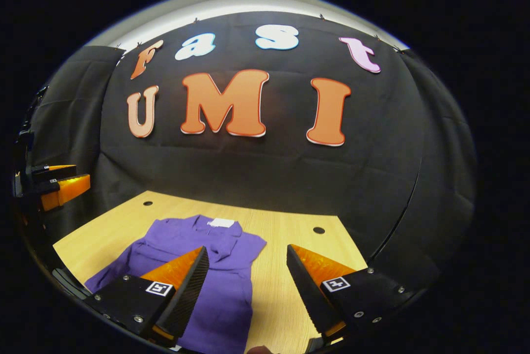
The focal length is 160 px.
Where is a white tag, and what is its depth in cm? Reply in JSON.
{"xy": [222, 222], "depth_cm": 61.4}
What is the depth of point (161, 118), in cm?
61.7
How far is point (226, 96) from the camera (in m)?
0.516
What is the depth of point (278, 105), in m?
0.500
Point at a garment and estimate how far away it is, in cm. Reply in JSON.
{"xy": [228, 268], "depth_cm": 36.1}
